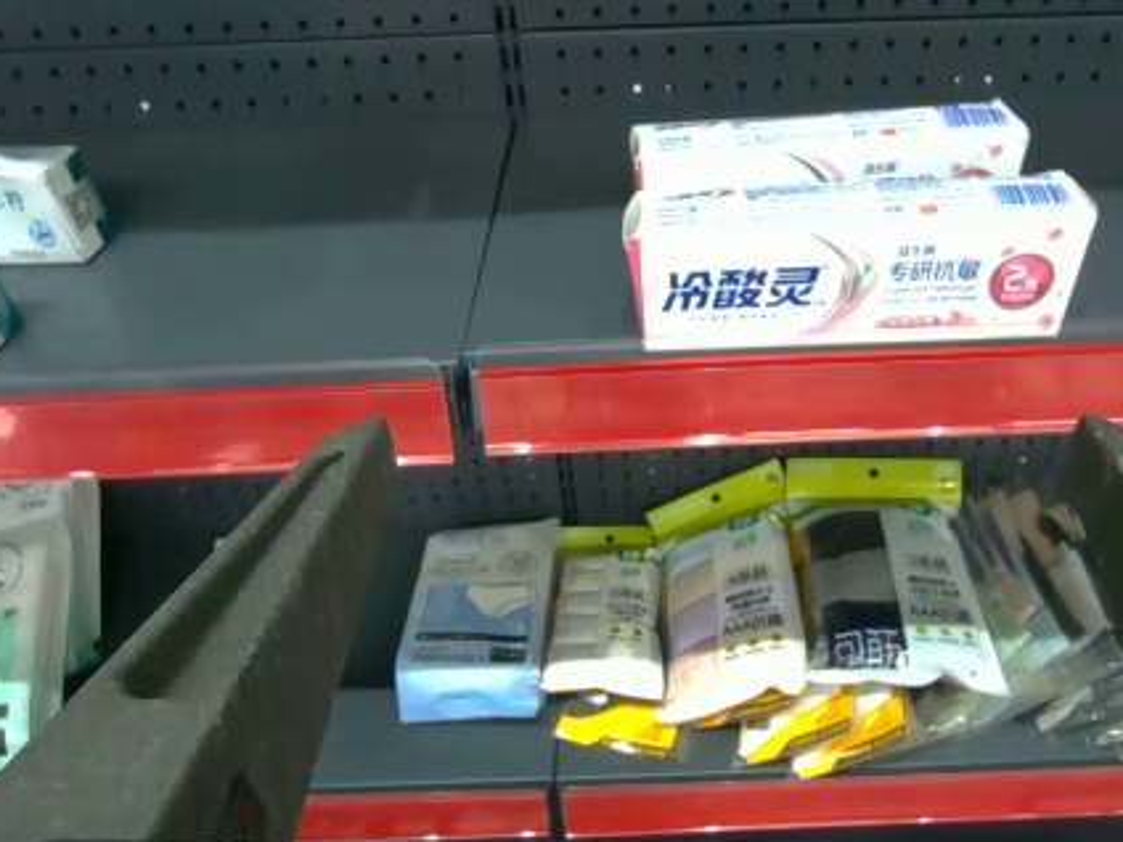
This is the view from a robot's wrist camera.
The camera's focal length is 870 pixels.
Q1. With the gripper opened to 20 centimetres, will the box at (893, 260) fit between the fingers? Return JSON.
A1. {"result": true}

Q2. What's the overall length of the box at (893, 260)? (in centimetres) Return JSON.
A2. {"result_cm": 18.2}

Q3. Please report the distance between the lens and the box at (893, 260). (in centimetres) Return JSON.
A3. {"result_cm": 34.7}

